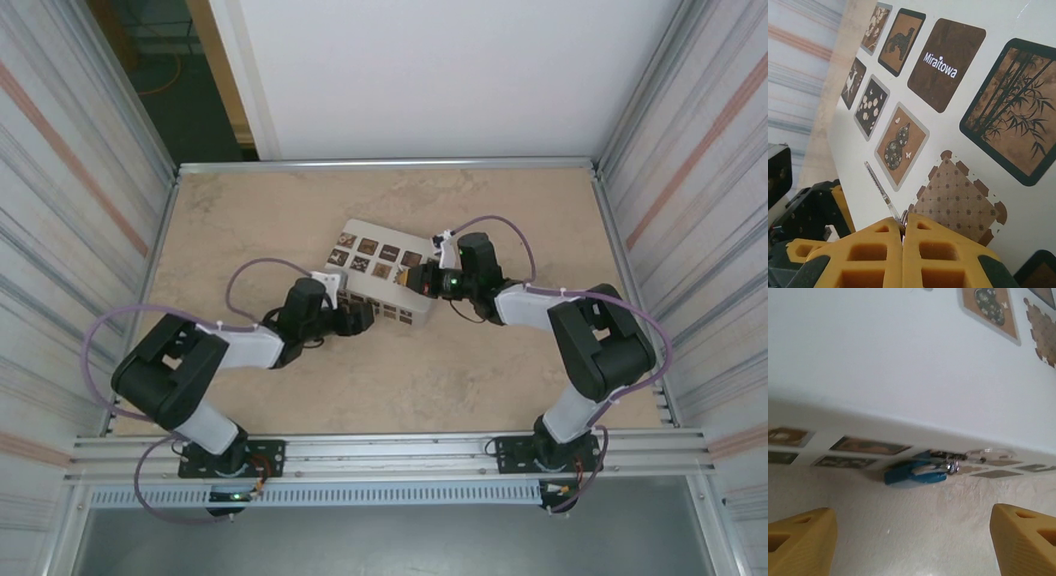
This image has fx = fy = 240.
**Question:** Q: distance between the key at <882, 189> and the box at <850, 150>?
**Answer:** 6.2 cm

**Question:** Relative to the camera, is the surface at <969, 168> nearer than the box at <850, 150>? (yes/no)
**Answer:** Yes

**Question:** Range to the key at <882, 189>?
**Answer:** 13.4 cm

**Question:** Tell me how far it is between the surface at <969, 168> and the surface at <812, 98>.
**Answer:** 67.0 cm

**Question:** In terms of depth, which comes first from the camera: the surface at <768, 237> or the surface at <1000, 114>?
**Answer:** The surface at <1000, 114>

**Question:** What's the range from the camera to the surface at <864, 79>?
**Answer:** 18.9 cm

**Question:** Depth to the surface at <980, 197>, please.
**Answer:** 8.2 cm

